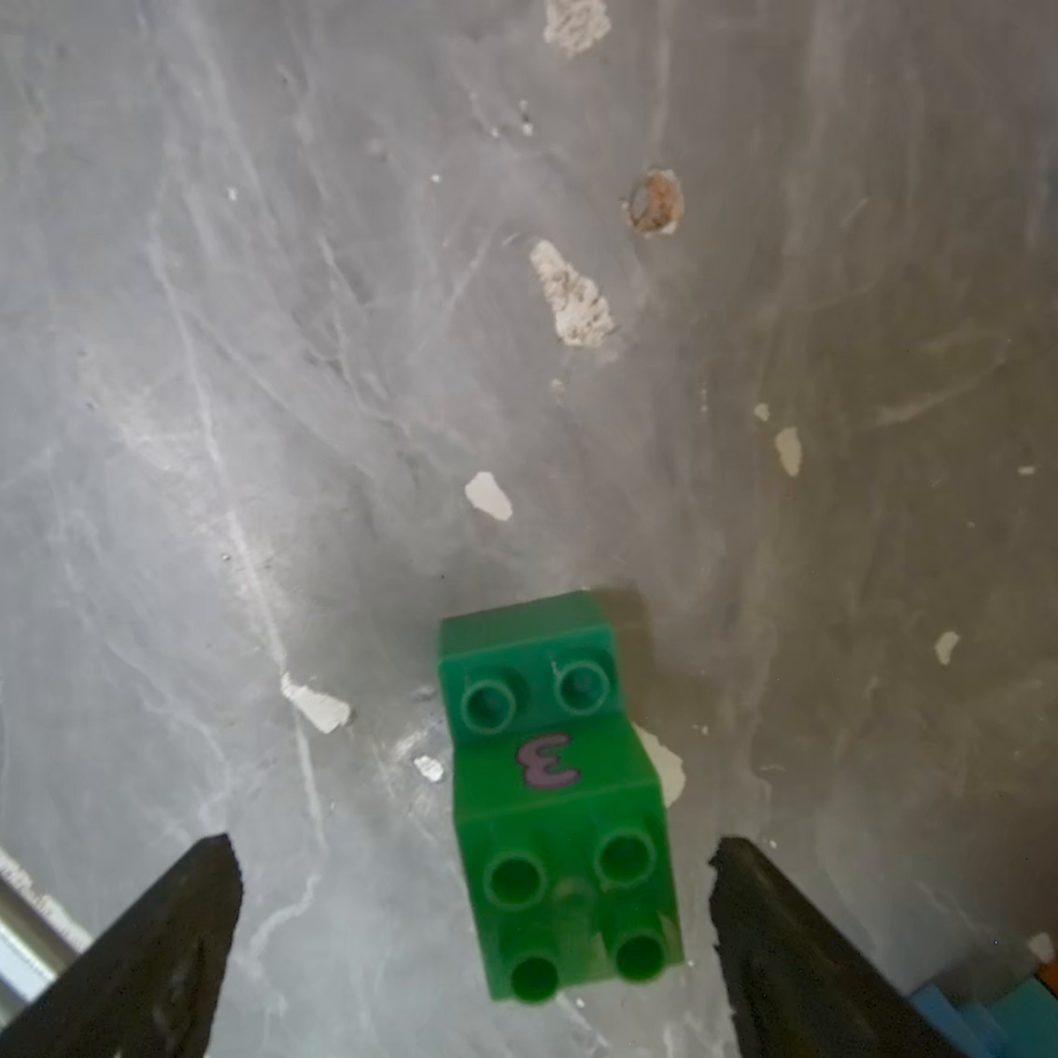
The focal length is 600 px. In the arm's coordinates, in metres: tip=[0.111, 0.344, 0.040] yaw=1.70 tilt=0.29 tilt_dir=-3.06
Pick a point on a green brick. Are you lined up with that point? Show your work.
Green brick: pixel (558, 808)
Going straight down, the gripper lands at: (466, 872)
Offset right in the picture: about 0.014 m
Offset up in the picture: about 0.013 m
Picture right, in the arm's axes = (cos(yaw), sin(yaw)) = (cos(1.70), sin(1.70)) = (-0.129, 0.992)
Picture up, in the arm's axes = (-sin(yaw), cos(yaw)) = (-0.992, -0.129)
Move = offset right * picture right + offset up * picture up = 0.014 * (-0.129, 0.992) + 0.013 * (-0.992, -0.129) = (-0.015, 0.012) m
Goal = tip + move = (0.111, 0.344) + (-0.015, 0.012) = (0.096, 0.356) m
Distance to move = sqrt((-0.015)^2 + 0.012^2) = 0.019 m
Lined up (within 0.02 m)? 0.019 < 0.02, so yes
